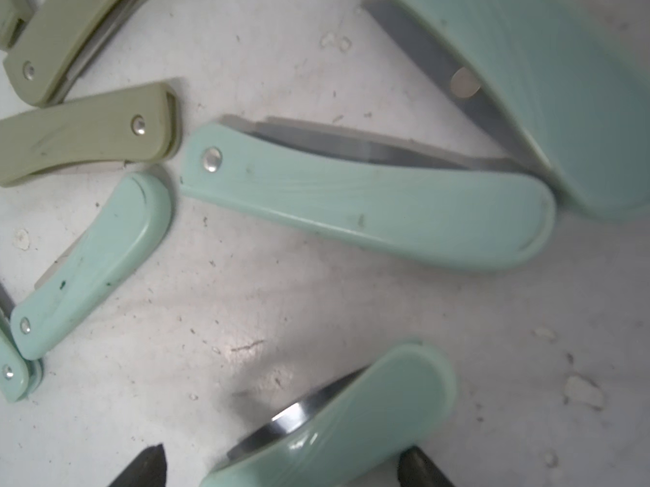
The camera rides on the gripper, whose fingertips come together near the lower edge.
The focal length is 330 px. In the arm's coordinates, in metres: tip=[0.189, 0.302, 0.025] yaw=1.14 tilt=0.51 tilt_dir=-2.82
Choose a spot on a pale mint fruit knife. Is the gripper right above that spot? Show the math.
Pale mint fruit knife: at (340, 431)
Going straight down, the gripper lands at: (289, 455)
Gap right in the picture ≈ 0.016 m
Gap up in the picture ≈ 0.011 m
Picture right, in the arm's axes = (cos(yaw), sin(yaw)) = (cos(1.14), sin(1.14)) = (0.418, 0.909)
Picture up, in the arm's axes = (-sin(yaw), cos(yaw)) = (-0.909, 0.418)
Move = gap right × picture right + gap up × picture up = 0.016 × (0.418, 0.909) + 0.011 × (-0.909, 0.418) = (-0.003, 0.019) m
Goal = tip + move = (0.189, 0.302) + (-0.003, 0.019) = (0.186, 0.321) m
Distance to move = √((-0.003)² + 0.019²) = 0.019 m
Lined up (within 0.02 m)? 0.019 < 0.02, so yes
